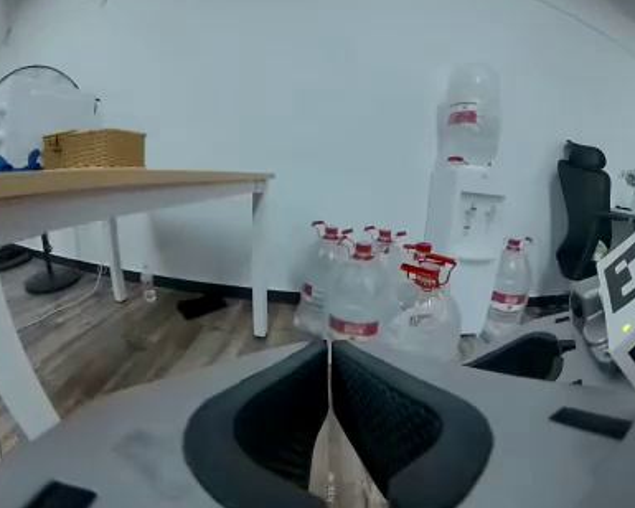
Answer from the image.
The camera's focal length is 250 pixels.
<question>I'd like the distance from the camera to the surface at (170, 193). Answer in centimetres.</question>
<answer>43.2 centimetres.</answer>
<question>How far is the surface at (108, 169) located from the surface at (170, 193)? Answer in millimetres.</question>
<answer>164 millimetres.</answer>
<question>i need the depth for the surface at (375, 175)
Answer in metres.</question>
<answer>1.216 metres.</answer>
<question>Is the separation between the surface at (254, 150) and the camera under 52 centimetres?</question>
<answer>No.</answer>
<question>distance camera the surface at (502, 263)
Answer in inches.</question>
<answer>43.7 inches.</answer>
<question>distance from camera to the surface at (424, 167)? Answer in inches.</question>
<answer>46.7 inches.</answer>
